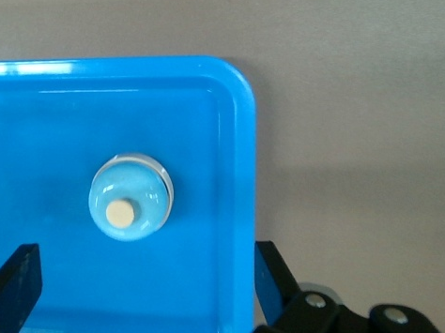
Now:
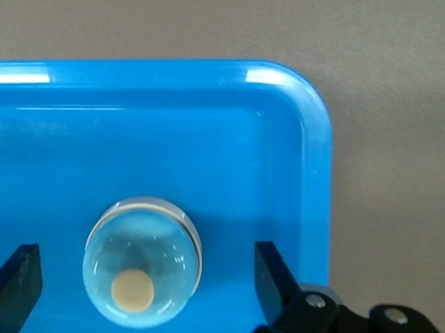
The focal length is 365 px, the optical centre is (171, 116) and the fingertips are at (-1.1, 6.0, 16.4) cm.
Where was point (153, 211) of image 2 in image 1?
[136, 163]
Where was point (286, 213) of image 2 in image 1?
[226, 166]
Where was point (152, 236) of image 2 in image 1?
[134, 179]
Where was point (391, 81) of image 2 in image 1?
[309, 65]
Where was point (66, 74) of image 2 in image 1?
[72, 68]
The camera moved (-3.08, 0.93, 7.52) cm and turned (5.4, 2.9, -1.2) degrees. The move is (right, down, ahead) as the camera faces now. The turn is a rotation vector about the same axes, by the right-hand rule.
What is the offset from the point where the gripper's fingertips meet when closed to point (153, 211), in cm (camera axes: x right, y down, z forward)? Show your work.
In image 1: (136, 163)
Lens distortion: small
Without the rotation = (136, 163) rotated by (-5.4, -2.9, 1.2) degrees = (115, 198)
Shift in x = 115 - 153 = -38 px
Pixels from centre = 115 - 171 = -56 px
Depth = (focal length * move right - pixels from centre * move ahead) / shift = (365 * (-3.08) - (-56) * 7.52) / (-38) = (-1124.2 - (-421.12)) / (-38) = -703.08 / (-38) = 18.5 cm
Right of the camera = (x - centre x) * depth / focal length = (153 - 171) * 18.5 / 365 = -0.9 cm
Down from the camera = (y - centre y) * depth / focal length = (211 - 116) * 18.5 / 365 = 4.8 cm
Offset = (right, down, depth) - fingertips = (-0.9, 4.8, 18.5) - (-1.1, 6.0, 16.4) = (0.2, -1.2, 2.1) cm
Is that point where the fingertips would close? no
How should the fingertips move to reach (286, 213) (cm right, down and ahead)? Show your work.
In image 1: (226, 166)
Lens distortion: small
Without the rotation = (226, 166) rotated by (-5.4, -2.9, 1.2) degrees = (207, 202)
Shift in x = 207 - 286 = -79 px
Pixels from centre = 207 - 171 = 36 px
Depth = (focal length * move right - pixels from centre * move ahead) / shift = (365 * (-3.08) - 36 * 7.52) / (-79) = (-1124.2 - 270.72) / (-79) = -1394.92 / (-79) = 17.7 cm
Right of the camera = (x - centre x) * depth / focal length = (286 - 171) * 17.7 / 365 = 5.6 cm
Down from the camera = (y - centre y) * depth / focal length = (213 - 116) * 17.7 / 365 = 4.7 cm
Offset = (right, down, depth) - fingertips = (5.6, 4.7, 17.7) - (-1.1, 6.0, 16.4) = (6.7, -1.3, 1.3) cm
Is that point where the fingertips would close? no
